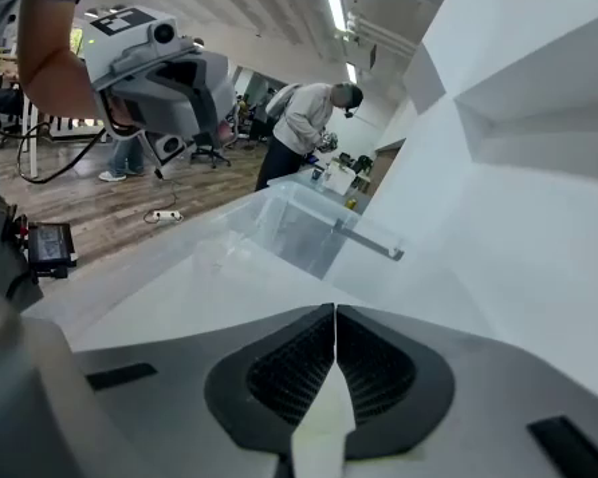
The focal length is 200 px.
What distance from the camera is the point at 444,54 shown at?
14.68 inches

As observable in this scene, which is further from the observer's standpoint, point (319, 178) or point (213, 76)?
point (319, 178)

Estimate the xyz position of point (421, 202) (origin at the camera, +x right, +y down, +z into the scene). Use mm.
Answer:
(391, -110, 567)

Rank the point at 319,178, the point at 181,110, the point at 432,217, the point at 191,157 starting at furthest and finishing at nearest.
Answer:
1. the point at 191,157
2. the point at 319,178
3. the point at 432,217
4. the point at 181,110

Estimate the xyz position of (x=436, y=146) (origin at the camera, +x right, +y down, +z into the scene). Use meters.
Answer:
(0.418, -0.279, 0.492)

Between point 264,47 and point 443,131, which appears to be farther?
point 264,47

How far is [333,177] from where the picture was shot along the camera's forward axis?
1.514 m

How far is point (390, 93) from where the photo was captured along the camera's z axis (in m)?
3.912

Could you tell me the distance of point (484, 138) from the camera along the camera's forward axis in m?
0.419

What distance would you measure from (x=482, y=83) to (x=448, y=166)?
0.892ft

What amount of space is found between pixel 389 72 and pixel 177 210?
4620 mm

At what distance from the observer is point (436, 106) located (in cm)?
49.6

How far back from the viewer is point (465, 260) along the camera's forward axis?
0.373 m

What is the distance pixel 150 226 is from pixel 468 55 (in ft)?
6.987

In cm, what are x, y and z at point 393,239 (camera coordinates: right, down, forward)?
(19.7, 0.3, 39.6)

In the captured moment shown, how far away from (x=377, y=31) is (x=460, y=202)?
106.34 inches

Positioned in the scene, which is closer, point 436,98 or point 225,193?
point 436,98

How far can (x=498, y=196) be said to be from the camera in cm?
32.2

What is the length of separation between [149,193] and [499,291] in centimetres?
244.6

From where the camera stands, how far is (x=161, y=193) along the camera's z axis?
1888 millimetres

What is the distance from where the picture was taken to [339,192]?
64.07 inches

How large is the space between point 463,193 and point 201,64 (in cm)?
67.1

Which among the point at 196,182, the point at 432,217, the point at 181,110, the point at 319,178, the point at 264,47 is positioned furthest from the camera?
the point at 264,47
